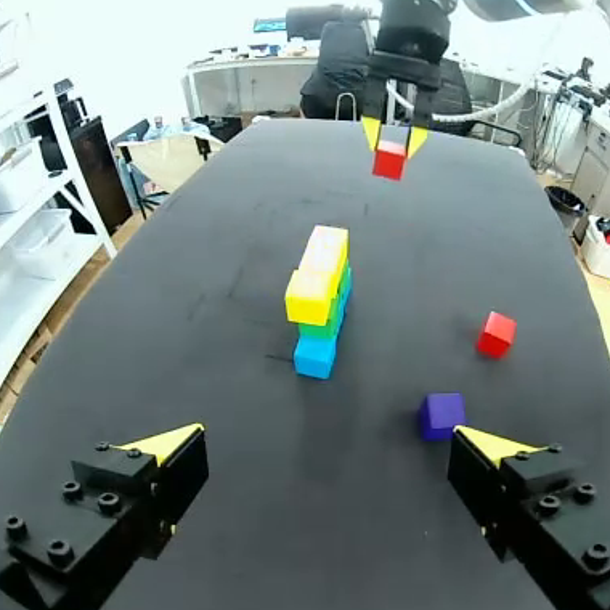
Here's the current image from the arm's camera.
Which vertical rule-of-thirds line is the red cube at pixel (495, 341) farther from: right or left?
=> Left.
Wedging a spacer between the red cube at pixel (495, 341) and the yellow cube at pixel (309, 296), should it be placed just right or left of the yellow cube at pixel (309, 296) in the image?
=> Right.
Which direction, left or right, in the image should the purple cube at pixel (442, 411) be carried to place it onto the blue cube at pixel (317, 352)?
=> Left.
Suppose the purple cube at pixel (442, 411) gets bumped rightward in the photo. Does that move it toward the centre?
=> No.
